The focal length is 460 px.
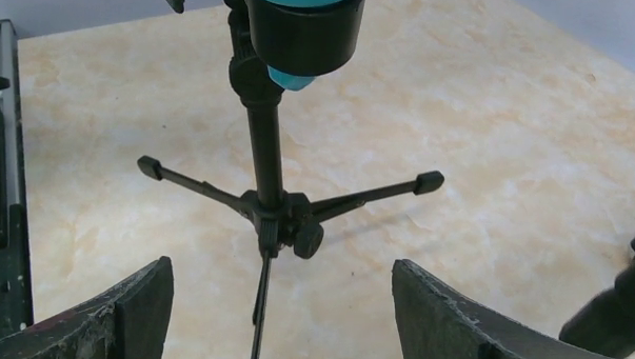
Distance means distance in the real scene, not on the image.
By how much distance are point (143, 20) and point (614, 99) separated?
23.83 inches

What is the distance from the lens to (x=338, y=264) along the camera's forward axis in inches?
14.24

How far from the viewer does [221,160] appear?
0.438 meters

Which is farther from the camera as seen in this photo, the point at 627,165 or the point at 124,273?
the point at 627,165

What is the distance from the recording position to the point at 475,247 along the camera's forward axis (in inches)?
15.05

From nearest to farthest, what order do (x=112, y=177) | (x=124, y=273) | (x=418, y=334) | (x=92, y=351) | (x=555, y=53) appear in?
(x=92, y=351) < (x=418, y=334) < (x=124, y=273) < (x=112, y=177) < (x=555, y=53)

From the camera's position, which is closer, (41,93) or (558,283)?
(558,283)

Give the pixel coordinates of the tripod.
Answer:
[270, 205]

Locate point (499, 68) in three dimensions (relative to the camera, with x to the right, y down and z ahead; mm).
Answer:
(225, -136, 585)

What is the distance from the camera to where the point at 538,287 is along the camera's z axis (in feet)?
1.175

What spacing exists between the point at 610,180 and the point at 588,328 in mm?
318

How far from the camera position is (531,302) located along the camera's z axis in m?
0.348

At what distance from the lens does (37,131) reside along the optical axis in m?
0.454

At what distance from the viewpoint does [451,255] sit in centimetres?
37.5

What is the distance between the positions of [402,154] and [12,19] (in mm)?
555

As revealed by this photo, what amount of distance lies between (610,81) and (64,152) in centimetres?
63.0

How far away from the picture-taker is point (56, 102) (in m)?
0.488

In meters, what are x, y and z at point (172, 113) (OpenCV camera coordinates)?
(-0.157, -0.071, 0.487)
